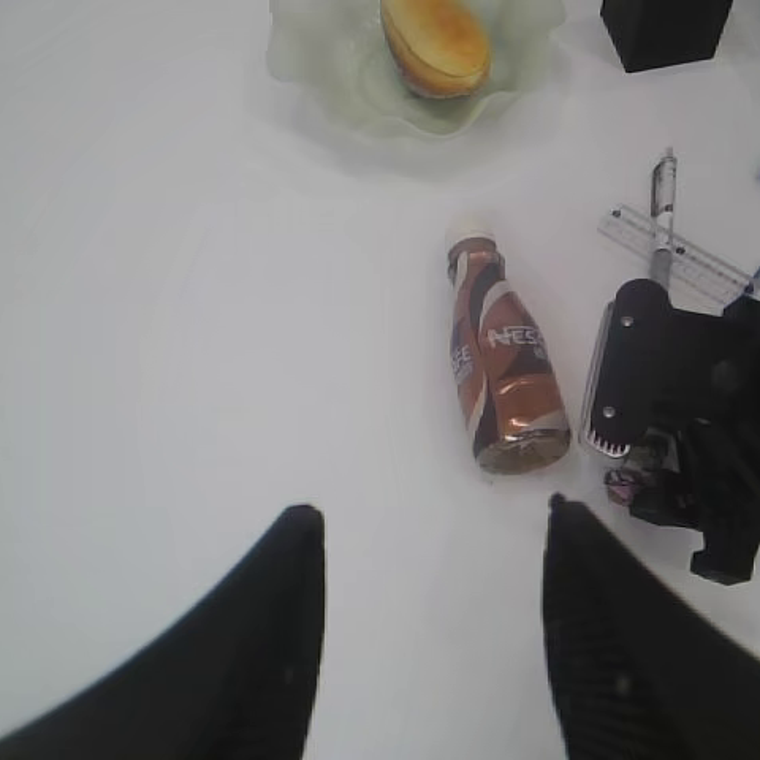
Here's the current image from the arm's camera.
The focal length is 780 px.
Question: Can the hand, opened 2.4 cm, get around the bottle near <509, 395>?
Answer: No.

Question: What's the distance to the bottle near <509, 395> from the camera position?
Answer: 42.6 cm.

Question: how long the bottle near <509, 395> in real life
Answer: 16.3 cm.

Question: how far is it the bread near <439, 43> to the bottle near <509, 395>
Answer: 27.5 cm.

